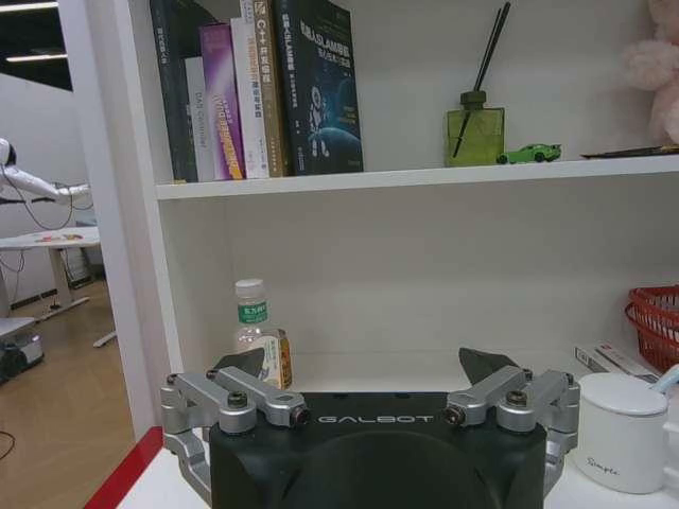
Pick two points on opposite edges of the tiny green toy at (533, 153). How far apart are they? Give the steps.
Actual size ≈ 7.0 cm
Edge pixels: (500, 155), (560, 152)
Size in pixels = √((560 − 500)² + (155 − 152)²) = 60 px
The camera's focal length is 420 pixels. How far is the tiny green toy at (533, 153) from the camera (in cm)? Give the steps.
Depth = focal length × actual size / size in pixels = 420 × 7.0 / 60 = 49.0 cm
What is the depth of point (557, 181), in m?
0.606
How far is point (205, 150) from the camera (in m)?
0.558
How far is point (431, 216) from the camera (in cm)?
71.1
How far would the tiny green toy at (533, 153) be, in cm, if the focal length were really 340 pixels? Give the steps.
Depth = focal length × actual size / size in pixels = 340 × 7.0 / 60 = 39.7 cm
